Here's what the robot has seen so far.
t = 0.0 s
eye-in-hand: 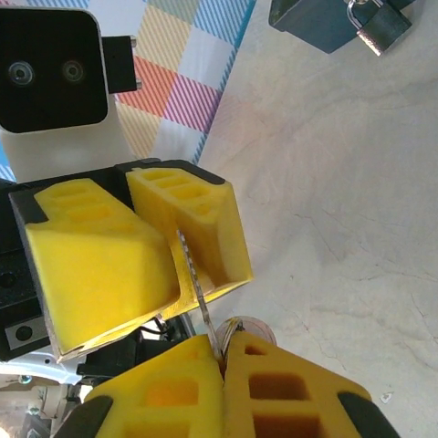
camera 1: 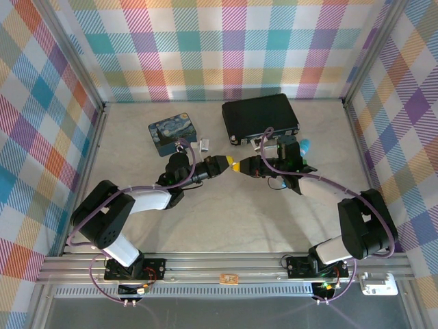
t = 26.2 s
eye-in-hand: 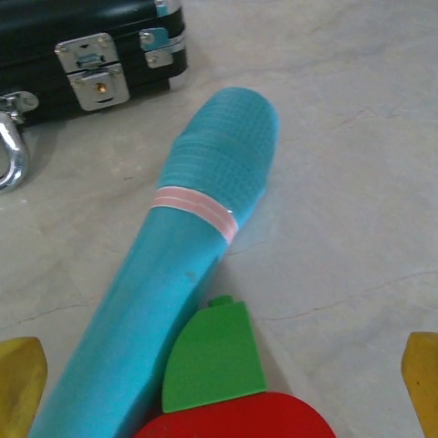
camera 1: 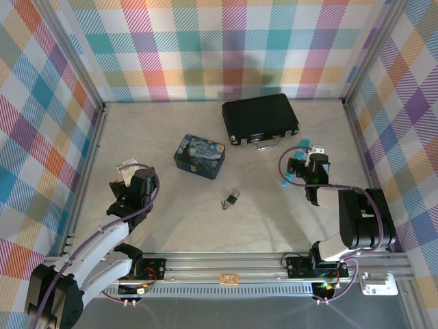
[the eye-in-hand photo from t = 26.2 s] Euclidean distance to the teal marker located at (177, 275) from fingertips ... 3.8 centimetres
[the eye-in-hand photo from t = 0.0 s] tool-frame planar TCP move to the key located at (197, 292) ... 0.6 centimetres to the left, 2.0 centimetres up
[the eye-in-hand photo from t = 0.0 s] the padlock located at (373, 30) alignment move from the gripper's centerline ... 12.5 centimetres to the right, 8.3 centimetres up
